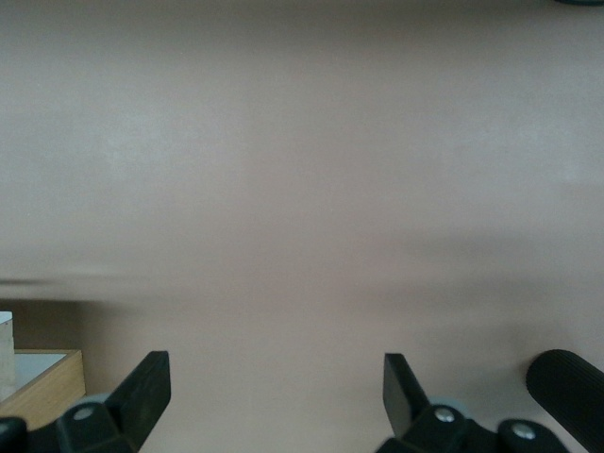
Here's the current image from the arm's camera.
Of the spot at x=477, y=428 and the spot at x=390, y=109, the more distant from the viewpoint is the spot at x=390, y=109.
The spot at x=333, y=125 and the black ribbed cylinder @ x=566, y=388 are 49 cm apart.
The camera is separated from the black ribbed cylinder @ x=566, y=388 by 50 cm.
The distance from the camera to the spot at x=583, y=432 comes out to 46 cm.
From the viewpoint of this photo, the spot at x=39, y=82 is 51 cm away.
The z-distance from the camera to the spot at x=204, y=174 is 53 cm.
The direct distance between the spot at x=583, y=432 and the spot at x=390, y=109 works out to 49 cm.
The z-distance from the camera to the spot at x=409, y=150 is 52 cm.
